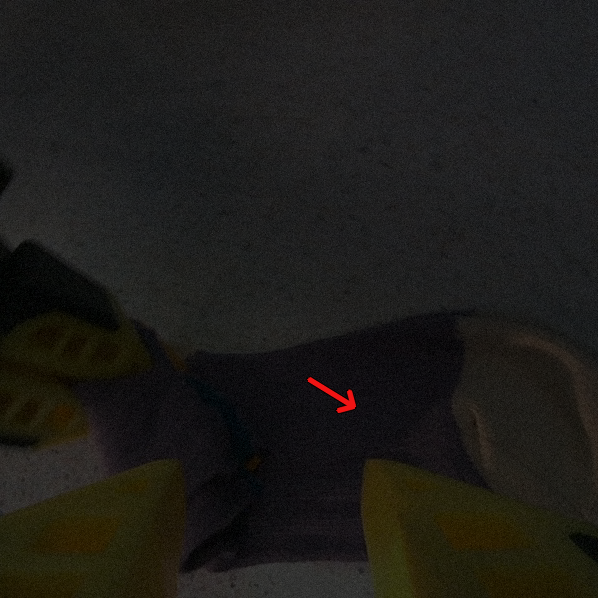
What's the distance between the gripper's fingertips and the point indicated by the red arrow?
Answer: 3.6 in
